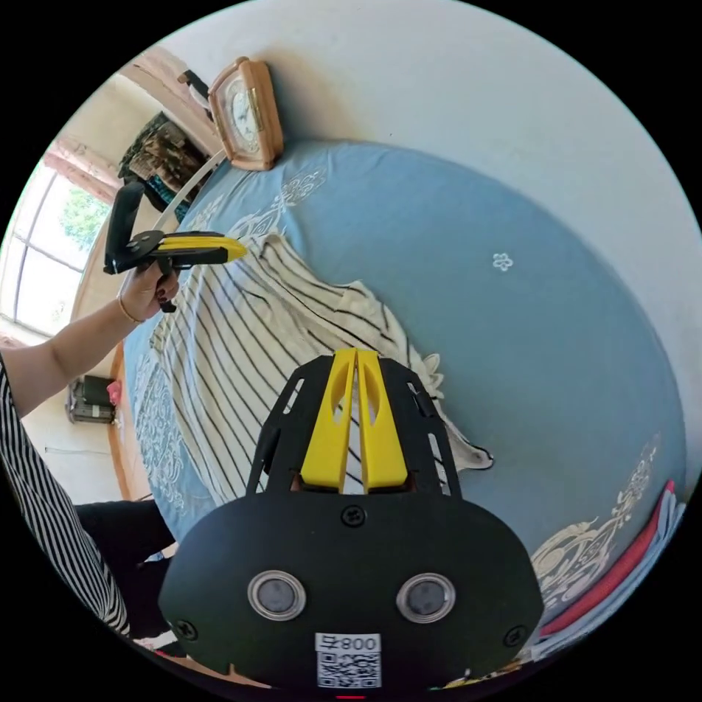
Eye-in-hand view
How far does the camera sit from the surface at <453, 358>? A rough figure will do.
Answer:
21cm
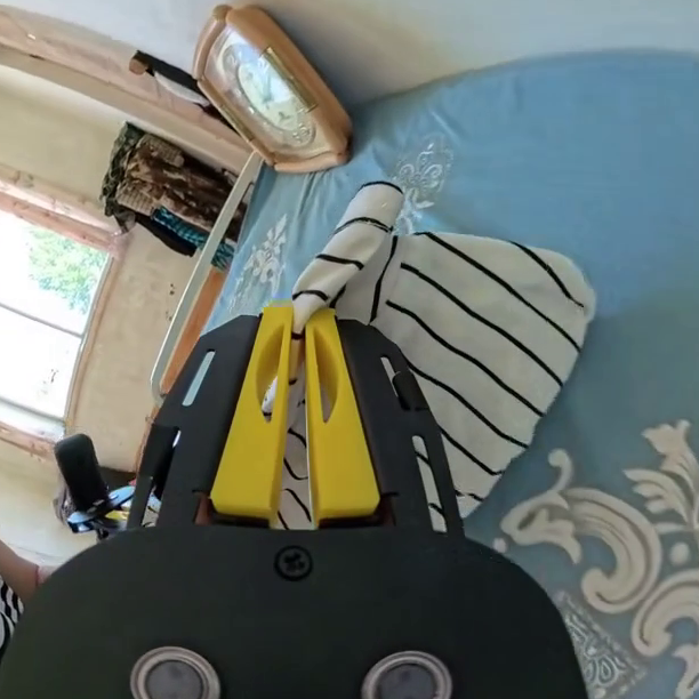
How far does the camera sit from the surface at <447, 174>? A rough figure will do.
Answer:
40cm
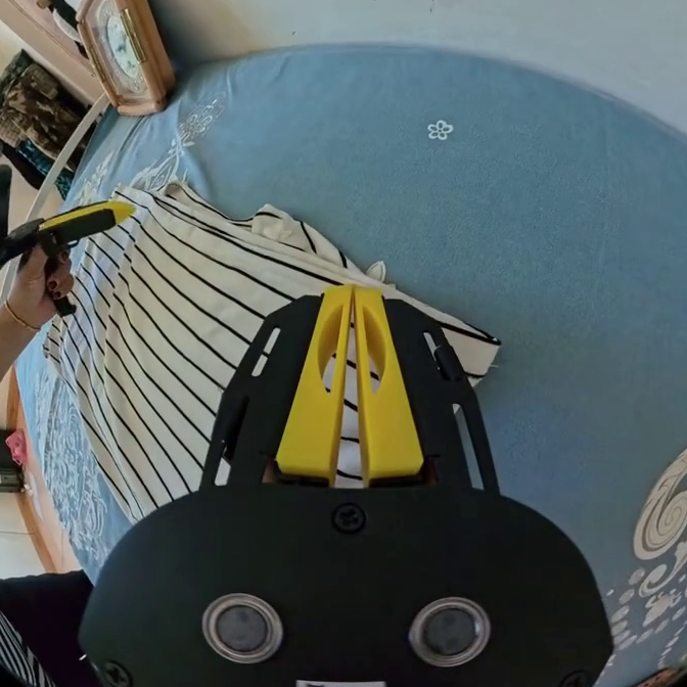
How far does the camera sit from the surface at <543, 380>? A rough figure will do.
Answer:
18cm
